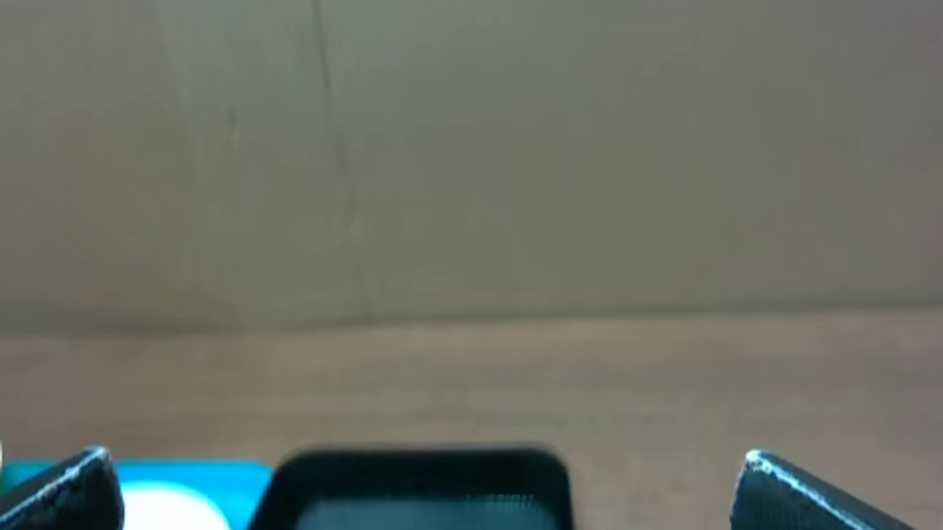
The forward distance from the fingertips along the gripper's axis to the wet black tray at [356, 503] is 25.2 cm.
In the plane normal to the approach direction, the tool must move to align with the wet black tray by 4.7 cm to the left and 26.6 cm down.
